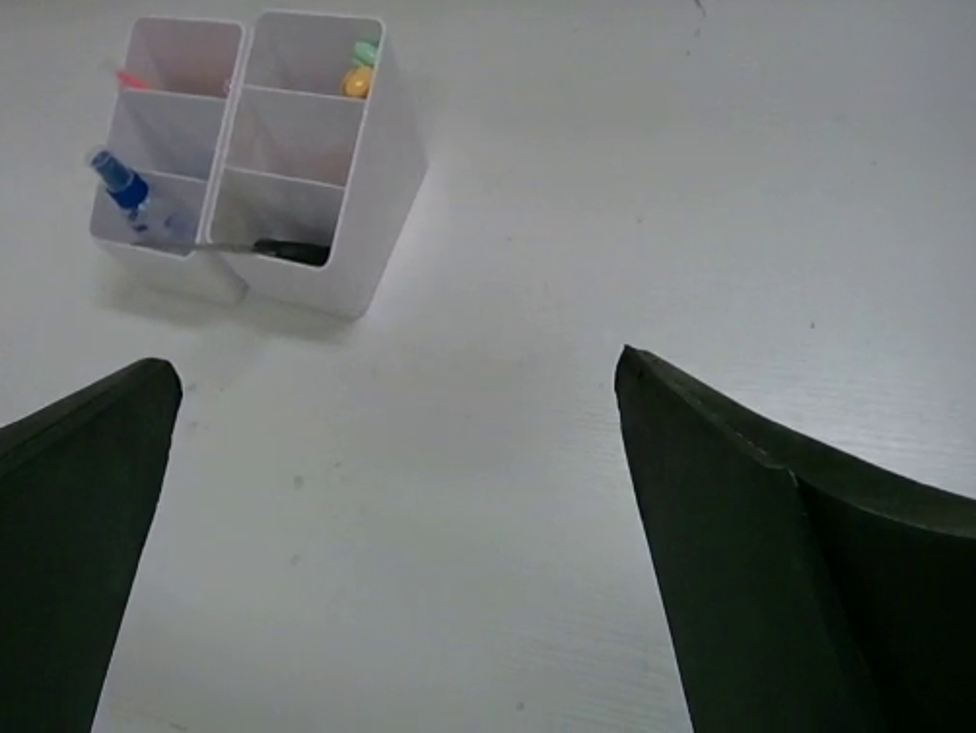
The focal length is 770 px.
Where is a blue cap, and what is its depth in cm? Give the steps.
Position in the image: (127, 187)
Edges: (92, 153), (141, 203)
Span in the image = sqrt((141 - 92)^2 + (203 - 153)^2) = 70 px
Real span ≈ 4.2 cm
Distance = focal length * real span / span in the image = 770 * 4.2 / 70 = 46.2 cm
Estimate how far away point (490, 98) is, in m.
0.594
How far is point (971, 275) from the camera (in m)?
0.442
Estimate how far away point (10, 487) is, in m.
0.090
